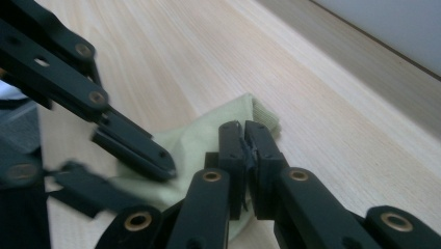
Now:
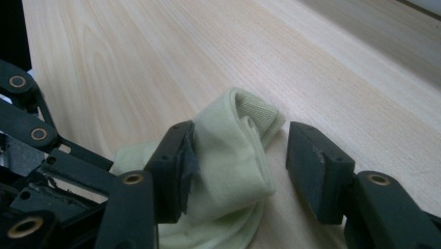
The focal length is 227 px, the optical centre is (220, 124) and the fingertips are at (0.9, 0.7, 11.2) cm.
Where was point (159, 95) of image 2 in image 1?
[163, 97]
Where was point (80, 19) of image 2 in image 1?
[87, 19]
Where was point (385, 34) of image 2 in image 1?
[361, 64]
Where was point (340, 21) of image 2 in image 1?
[326, 49]
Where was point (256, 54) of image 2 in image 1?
[254, 69]
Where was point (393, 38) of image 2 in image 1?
[368, 68]
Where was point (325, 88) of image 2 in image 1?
[311, 103]
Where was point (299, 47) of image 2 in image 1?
[291, 67]
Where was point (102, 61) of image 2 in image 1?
[107, 61]
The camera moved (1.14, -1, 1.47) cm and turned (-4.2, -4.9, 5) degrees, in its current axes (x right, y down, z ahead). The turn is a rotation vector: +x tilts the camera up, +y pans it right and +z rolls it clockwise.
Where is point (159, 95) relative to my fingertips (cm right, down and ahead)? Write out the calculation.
In image 1: (163, 97)
Lens distortion: small
With the camera's turn undone = (163, 97) rotated by (4.2, 4.9, -5) degrees = (180, 85)
Shift in x = 180 - 159 = 21 px
Pixels from centre = 180 - 220 = -40 px
Depth = (focal length × move right - pixels from centre × move ahead) / shift = (227 × 1.14 - (-40) × 1.47) / 21 = (258.78 - (-58.8)) / 21 = 317.58 / 21 = 15.1 cm
Right of the camera = (x - centre x) × depth / focal length = (159 - 220) × 15.1 / 227 = -4.1 cm
Down from the camera = (y - centre y) × depth / focal length = (95 - 124) × 15.1 / 227 = -1.9 cm
From the fingertips = (right, down, depth) - fingertips = (-4.1, -1.9, 15.1) - (0.9, 0.7, 11.2) = (-5.0, -2.6, 3.9) cm
Between the fingers? no
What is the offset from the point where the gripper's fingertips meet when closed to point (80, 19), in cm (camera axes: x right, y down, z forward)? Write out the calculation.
In image 1: (87, 19)
Lens distortion: small
With the camera's turn undone = (87, 19) rotated by (4.2, 4.9, -5) degrees = (99, 15)
Shift in x = 99 - 80 = 19 px
Pixels from centre = 99 - 220 = -121 px
Depth = (focal length × move right - pixels from centre × move ahead) / shift = (227 × 1.14 - (-121) × 1.47) / 19 = (258.78 - (-177.87)) / 19 = 436.65 / 19 = 23.0 cm
Right of the camera ≈ -14.3 cm
Down from the camera ≈ -10.8 cm
From the fingertips = (right, down, depth) - fingertips = (-14.3, -10.8, 23.0) - (0.9, 0.7, 11.2) = (-15.2, -11.5, 11.8) cm
Between the fingers? no
